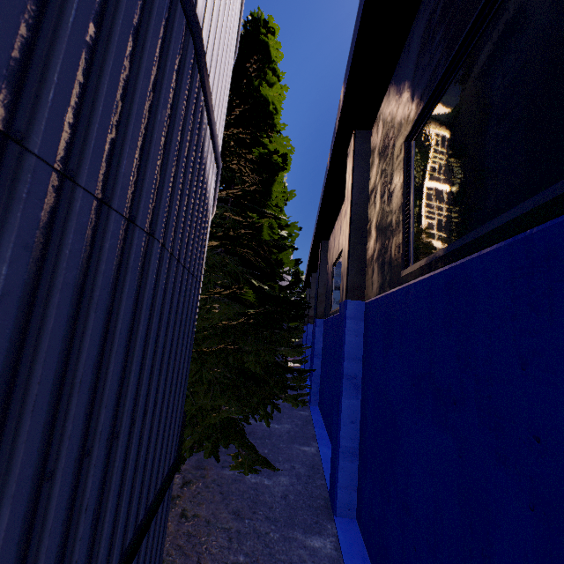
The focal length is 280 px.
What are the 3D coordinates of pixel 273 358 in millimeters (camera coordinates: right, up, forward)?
(-250, -2272, 8406)

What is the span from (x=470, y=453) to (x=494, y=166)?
2.84 meters

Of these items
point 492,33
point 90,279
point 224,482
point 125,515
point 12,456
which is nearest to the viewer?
point 12,456

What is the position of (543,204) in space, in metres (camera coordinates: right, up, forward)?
(1.95, 0.57, 2.10)

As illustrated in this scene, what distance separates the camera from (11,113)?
72 centimetres

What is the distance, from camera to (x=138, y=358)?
4.73 ft

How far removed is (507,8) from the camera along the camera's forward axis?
2885 mm

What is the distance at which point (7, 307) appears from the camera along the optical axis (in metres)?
0.75

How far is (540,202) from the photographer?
2.12 m

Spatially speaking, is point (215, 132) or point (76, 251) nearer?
point (76, 251)

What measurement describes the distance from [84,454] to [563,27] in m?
4.13

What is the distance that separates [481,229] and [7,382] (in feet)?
11.5

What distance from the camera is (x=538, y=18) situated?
8.05ft

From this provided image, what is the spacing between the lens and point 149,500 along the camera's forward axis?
1.94 m

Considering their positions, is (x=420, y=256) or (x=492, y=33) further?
(x=420, y=256)

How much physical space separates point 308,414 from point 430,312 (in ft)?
41.8

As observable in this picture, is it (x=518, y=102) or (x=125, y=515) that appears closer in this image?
(x=125, y=515)

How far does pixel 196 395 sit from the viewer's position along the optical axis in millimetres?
8016

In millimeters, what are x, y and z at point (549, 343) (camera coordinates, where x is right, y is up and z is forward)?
(1859, -426, 1960)

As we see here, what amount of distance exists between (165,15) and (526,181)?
2930 millimetres

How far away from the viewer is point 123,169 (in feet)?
3.89

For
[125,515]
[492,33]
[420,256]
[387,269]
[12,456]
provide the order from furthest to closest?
[387,269]
[420,256]
[492,33]
[125,515]
[12,456]

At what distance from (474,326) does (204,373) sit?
7.03 metres
